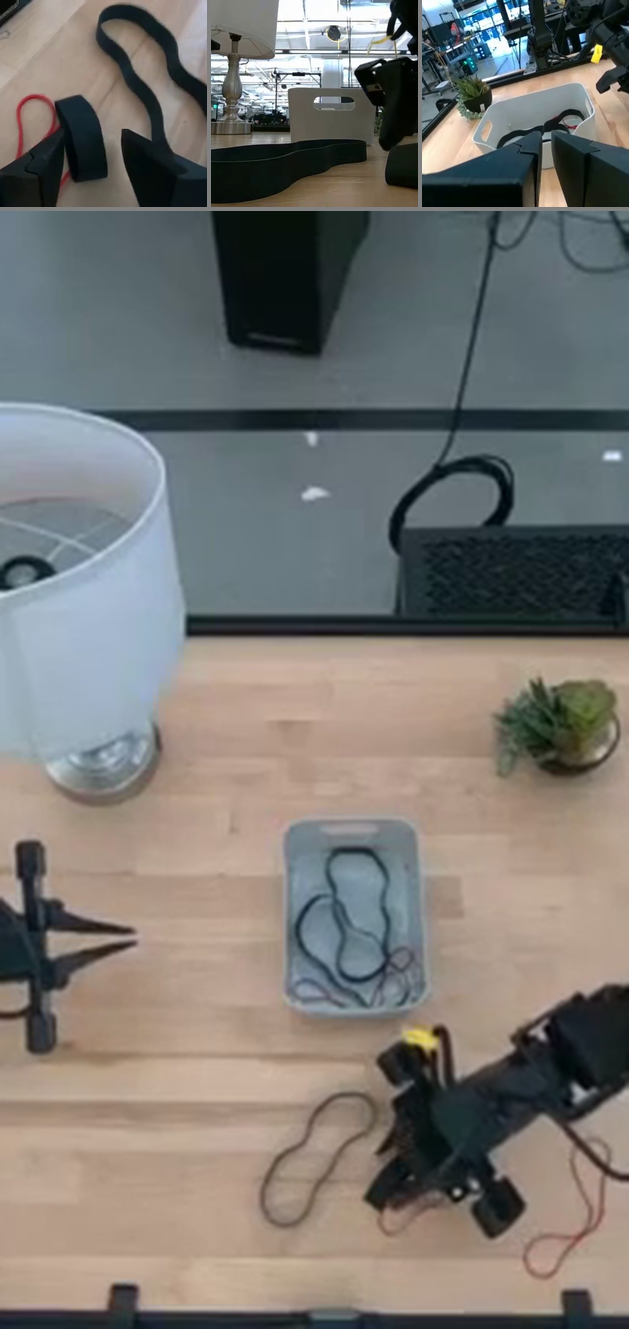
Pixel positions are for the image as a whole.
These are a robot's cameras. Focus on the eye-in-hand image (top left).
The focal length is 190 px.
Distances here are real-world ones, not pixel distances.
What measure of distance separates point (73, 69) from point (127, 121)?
0.166 feet

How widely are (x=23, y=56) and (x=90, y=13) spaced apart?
67 millimetres

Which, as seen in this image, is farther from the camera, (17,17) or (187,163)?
(17,17)

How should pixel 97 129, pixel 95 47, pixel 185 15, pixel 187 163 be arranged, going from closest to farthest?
pixel 187 163 → pixel 97 129 → pixel 95 47 → pixel 185 15

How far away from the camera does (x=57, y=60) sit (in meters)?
0.13

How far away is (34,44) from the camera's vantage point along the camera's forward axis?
13.3cm

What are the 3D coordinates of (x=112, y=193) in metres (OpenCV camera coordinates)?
(0.004, 0.048, 0.101)

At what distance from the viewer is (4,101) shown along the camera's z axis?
11.1 centimetres

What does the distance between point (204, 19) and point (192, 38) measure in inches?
1.07

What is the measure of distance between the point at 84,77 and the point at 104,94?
0.02m

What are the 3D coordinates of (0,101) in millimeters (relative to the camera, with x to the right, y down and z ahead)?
(-66, -2, 111)

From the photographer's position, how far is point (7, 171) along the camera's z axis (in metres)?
0.06

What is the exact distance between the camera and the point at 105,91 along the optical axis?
0.13 m

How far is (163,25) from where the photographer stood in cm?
15.3

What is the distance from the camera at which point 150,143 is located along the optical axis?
0.09m

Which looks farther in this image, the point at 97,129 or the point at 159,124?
the point at 159,124

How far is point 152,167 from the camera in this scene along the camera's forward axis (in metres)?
0.07

